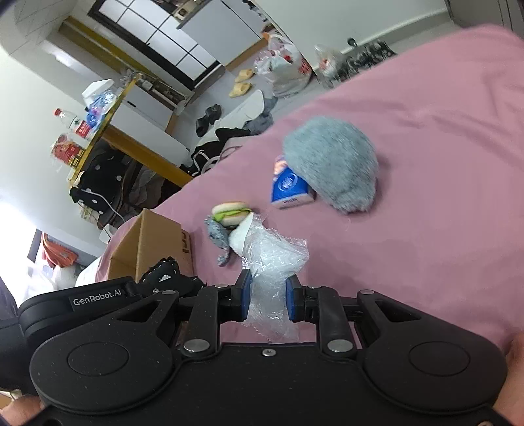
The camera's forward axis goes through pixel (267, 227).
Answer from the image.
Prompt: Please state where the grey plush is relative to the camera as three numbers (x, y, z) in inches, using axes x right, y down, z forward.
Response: (2.0, -1.8, 7.5)

